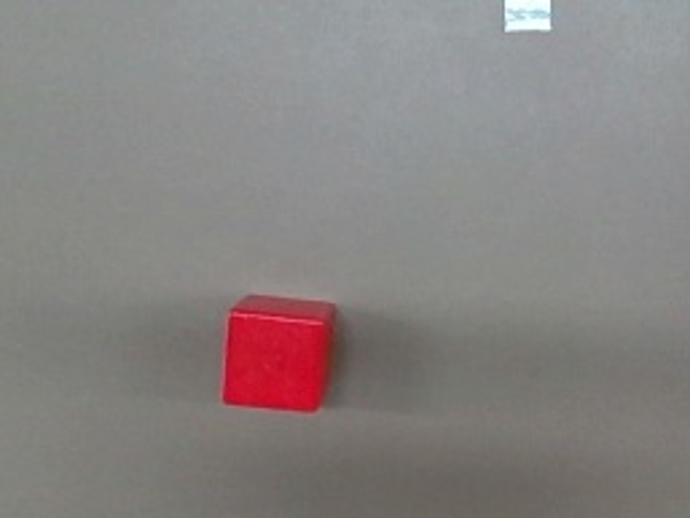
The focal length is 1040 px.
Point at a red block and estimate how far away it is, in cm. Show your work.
Position in the image: (280, 336)
Edge pixels: (273, 406), (283, 299)
Apparent size = √((283 − 273)² + (406 − 299)²) = 107 px
Real size ≈ 5.5 cm
Distance from the camera = focal length × real size ÷ apparent size = 1040 × 5.5 ÷ 107 = 53.5 cm
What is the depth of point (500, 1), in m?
0.548
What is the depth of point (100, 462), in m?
0.583
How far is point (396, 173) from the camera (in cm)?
56.0
